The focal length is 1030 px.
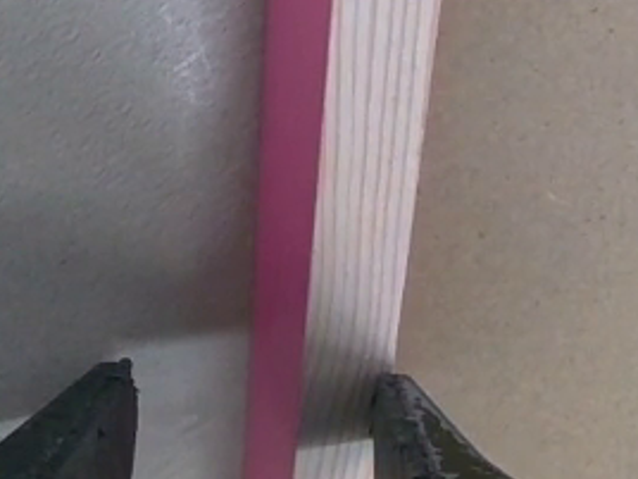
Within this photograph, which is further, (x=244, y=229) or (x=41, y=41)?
(x=244, y=229)

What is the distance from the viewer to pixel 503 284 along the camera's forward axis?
179mm

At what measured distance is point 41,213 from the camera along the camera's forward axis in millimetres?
134

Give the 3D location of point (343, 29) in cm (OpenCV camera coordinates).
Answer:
(0.3, -2.8, 13.4)

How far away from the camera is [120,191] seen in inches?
5.41

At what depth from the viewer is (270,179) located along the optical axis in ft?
0.475

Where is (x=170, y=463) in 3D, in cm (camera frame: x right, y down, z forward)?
(-2.4, 3.6, 16.5)

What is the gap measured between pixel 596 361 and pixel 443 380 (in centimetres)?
3.6

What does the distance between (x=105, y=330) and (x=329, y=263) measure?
0.111ft

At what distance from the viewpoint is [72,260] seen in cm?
13.9

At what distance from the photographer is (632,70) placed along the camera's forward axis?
165mm

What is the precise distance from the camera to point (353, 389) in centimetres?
16.4

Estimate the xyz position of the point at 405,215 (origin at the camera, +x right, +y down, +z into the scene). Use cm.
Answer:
(1.3, -0.4, 15.1)

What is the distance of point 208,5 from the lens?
129 millimetres

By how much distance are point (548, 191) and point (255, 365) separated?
2.23 inches

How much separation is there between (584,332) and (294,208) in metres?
0.077

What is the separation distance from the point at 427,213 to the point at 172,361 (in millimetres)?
46

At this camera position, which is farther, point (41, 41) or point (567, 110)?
point (567, 110)

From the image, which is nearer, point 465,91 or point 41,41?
point 41,41

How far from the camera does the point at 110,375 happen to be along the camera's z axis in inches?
5.47

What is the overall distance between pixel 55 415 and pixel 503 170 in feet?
0.267
